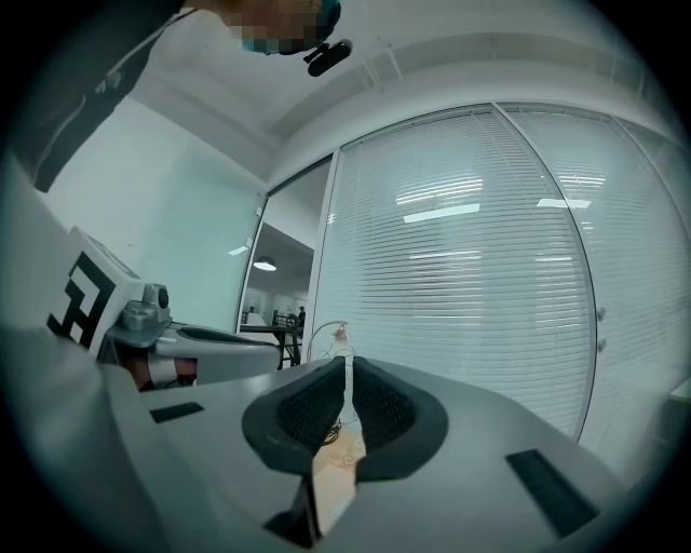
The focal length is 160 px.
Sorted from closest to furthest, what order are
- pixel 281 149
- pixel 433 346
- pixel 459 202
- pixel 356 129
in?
pixel 433 346 → pixel 459 202 → pixel 356 129 → pixel 281 149

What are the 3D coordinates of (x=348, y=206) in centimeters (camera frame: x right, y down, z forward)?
(1.3, -37.3, 85.2)

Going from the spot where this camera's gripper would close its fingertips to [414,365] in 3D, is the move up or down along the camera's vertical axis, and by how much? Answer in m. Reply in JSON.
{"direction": "down", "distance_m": 0.251}

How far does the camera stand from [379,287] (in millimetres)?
631

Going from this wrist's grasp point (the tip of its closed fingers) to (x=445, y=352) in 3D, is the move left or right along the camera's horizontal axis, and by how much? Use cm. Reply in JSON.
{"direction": "right", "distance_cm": 32.6}

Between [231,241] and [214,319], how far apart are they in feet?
2.285

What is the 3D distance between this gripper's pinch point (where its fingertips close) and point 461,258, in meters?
0.574

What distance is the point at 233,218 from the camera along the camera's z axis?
128.4 centimetres

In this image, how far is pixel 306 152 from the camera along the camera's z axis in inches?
51.73

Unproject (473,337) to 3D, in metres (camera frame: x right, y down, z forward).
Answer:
(0.397, 0.195, 0.413)

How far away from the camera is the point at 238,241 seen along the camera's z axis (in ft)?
4.346

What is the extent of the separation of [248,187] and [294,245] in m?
0.985

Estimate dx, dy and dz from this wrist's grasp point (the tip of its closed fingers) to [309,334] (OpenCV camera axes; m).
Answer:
(-0.165, 0.227, 0.627)

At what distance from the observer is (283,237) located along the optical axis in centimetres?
201.0

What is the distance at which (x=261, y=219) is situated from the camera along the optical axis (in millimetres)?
1501

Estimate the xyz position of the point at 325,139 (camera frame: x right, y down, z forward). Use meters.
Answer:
(-0.181, -1.209, 1.206)

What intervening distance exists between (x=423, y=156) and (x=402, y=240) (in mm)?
506

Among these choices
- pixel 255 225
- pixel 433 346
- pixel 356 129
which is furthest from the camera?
pixel 255 225

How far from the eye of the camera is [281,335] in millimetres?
1941

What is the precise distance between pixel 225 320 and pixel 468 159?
1972 millimetres

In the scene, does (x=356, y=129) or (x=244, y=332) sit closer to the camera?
(x=356, y=129)

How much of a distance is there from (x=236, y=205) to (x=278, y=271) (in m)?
2.053

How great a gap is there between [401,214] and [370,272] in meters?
0.291

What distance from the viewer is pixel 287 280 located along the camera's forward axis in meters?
3.264

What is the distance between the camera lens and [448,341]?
0.450 meters

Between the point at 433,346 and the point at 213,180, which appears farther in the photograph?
the point at 213,180

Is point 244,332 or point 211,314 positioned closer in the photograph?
point 211,314
